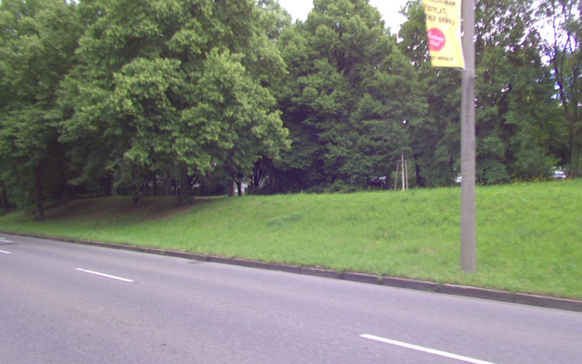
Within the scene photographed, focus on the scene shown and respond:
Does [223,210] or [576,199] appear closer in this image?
[576,199]

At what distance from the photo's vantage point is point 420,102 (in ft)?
114

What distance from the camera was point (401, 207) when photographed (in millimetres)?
15064

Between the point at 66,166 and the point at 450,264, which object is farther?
the point at 66,166

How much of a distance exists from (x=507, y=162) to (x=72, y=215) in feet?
107

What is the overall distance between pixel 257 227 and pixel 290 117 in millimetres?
20747

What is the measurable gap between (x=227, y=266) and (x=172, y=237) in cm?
668

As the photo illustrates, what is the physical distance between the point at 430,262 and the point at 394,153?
86.7 ft

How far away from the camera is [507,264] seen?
8.63 metres

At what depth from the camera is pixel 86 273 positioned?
10.9m

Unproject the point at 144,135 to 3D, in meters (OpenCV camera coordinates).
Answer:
(-6.76, -2.08, 22.41)

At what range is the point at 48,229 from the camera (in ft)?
95.2

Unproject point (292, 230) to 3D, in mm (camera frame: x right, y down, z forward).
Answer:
(77, 1650, 16092)

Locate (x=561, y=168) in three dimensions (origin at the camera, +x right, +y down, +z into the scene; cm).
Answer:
(2253, -109, 3616)

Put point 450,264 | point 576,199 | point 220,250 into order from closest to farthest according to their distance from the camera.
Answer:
1. point 450,264
2. point 576,199
3. point 220,250

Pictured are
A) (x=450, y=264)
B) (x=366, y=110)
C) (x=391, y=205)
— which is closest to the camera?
(x=450, y=264)

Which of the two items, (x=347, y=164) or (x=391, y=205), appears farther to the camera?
(x=347, y=164)

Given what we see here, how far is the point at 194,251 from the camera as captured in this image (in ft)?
46.4

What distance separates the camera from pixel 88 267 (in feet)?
40.5

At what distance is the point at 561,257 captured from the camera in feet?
27.7

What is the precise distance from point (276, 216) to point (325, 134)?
17246 mm

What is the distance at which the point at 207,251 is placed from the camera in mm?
13774

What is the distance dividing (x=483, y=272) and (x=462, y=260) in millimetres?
1105
